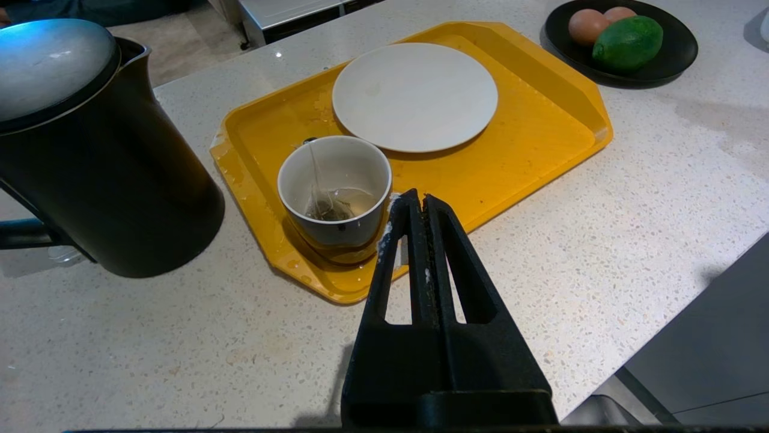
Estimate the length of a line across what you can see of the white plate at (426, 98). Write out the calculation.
Physical size ≈ 20.2 cm
Edges: (332, 98), (497, 98)
Size in pixels = 497 − 332 = 165 px
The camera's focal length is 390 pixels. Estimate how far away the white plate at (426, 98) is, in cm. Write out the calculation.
Depth = focal length × physical size ÷ size in pixels = 390 × 20.2 ÷ 165 = 47.7 cm
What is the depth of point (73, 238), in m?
0.322
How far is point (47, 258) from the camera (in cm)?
38.0
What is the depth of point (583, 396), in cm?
30.9
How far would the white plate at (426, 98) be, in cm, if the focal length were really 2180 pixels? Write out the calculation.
Depth = focal length × physical size ÷ size in pixels = 2180 × 20.2 ÷ 165 = 266.9 cm
